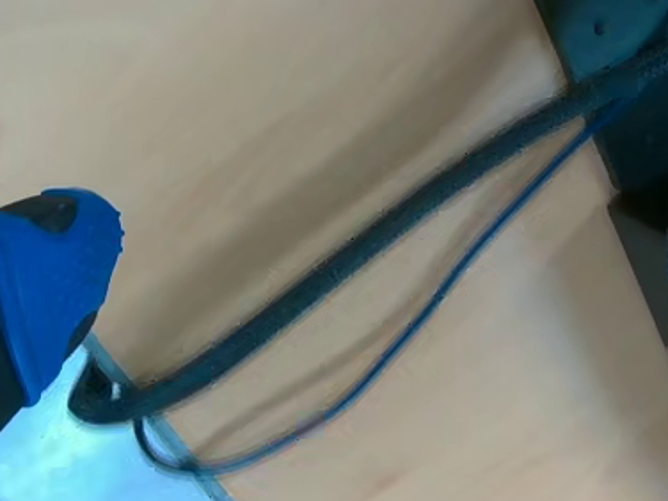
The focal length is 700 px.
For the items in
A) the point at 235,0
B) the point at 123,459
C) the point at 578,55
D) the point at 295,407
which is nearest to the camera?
the point at 235,0

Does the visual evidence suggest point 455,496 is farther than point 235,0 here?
Yes

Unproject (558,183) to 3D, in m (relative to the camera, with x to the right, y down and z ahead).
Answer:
(0.105, -0.032, 0.327)

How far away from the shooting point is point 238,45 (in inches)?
10.78

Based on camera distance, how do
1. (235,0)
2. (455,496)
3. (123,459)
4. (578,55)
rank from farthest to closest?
(123,459)
(455,496)
(578,55)
(235,0)

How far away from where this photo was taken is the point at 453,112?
0.303 m

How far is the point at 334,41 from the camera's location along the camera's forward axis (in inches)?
11.09

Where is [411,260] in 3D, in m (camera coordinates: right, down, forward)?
(0.035, 0.004, 0.323)

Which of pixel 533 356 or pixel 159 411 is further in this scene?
pixel 533 356

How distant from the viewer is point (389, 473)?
1.195ft

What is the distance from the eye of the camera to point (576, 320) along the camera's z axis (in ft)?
1.174

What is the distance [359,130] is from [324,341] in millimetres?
99

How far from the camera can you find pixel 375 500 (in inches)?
14.49

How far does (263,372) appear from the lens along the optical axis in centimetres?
32.5

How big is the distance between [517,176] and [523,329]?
0.080m

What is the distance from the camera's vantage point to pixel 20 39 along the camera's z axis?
256mm

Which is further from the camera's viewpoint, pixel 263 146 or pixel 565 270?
pixel 565 270

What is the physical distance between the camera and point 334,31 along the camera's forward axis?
280 millimetres

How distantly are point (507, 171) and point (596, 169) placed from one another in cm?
4.7

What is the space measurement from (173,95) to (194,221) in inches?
2.11

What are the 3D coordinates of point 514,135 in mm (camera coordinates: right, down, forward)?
(72, -46, 278)

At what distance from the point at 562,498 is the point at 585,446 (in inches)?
1.32

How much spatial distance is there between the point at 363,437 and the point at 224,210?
0.450 ft
